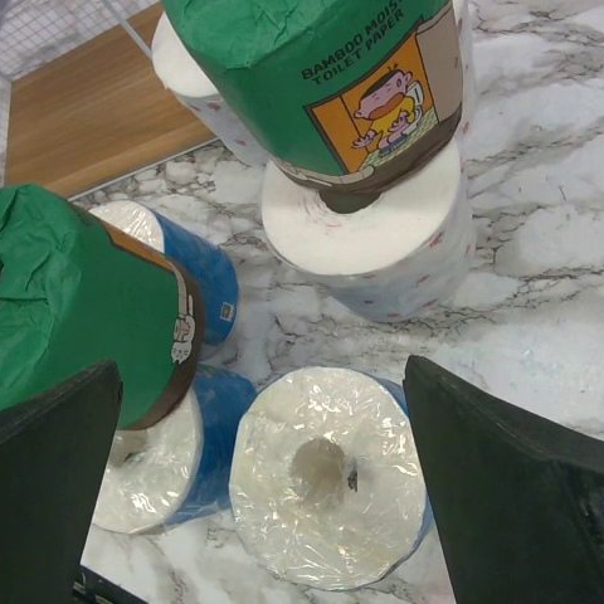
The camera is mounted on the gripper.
Question: Moving straight at a fixed speed, which of the green-wrapped paper towel roll at (x=345, y=87) or the white roll at (x=180, y=74) would take the camera fewer seconds to touch?
Answer: The green-wrapped paper towel roll.

Question: To widen the gap between the green-wrapped paper towel roll at (x=345, y=87) and the white roll at (x=180, y=74), which way in the picture should the green-wrapped paper towel roll at (x=345, y=87) be slid, left or right?
Answer: Right.

Question: Is the white roll at (x=180, y=74) neither right of the centre nor in the exact middle of the photo?
Answer: Yes.

Question: To stretch a string straight from the camera to one object, which needs the shorter string, the green-wrapped paper towel roll at (x=345, y=87) or the white roll at (x=180, y=74)?
Answer: The green-wrapped paper towel roll.

